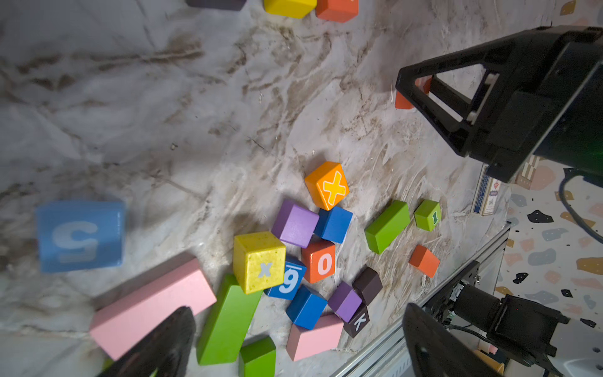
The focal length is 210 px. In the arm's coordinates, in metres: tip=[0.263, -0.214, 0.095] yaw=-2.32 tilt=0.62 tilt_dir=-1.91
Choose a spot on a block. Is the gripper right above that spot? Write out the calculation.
Block: pixel (80, 228)
Going straight down, the gripper lands at: (253, 259)
Offset right in the image ≈ -0.080 m
Offset up in the image ≈ 0.033 m
Image right, in the arm's axes = (cos(yaw), sin(yaw)) = (cos(-2.32), sin(-2.32)) = (-0.681, -0.732)
Image up, in the arm's axes = (-sin(yaw), cos(yaw)) = (0.732, -0.681)
Move = offset right · image right + offset up · image up = -0.080 · (-0.681, -0.732) + 0.033 · (0.732, -0.681) = (0.079, 0.036) m
New position = tip + move = (0.263, -0.214) + (0.079, 0.036) = (0.342, -0.178) m
Distance to move = √(0.079² + 0.036²) = 0.087 m
Lined up (within 0.02 m)? 0.087 ≥ 0.02, so no
